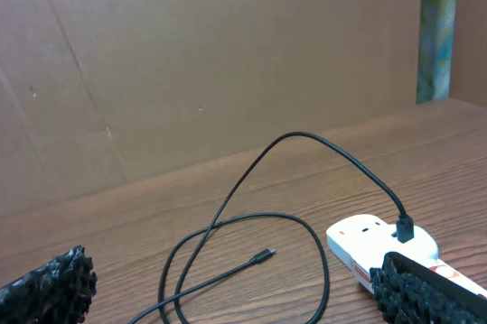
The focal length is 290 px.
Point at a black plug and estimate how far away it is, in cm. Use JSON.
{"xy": [406, 229], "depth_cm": 25.5}
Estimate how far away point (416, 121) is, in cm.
57.9
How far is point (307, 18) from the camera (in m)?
0.552
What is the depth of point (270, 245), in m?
0.365
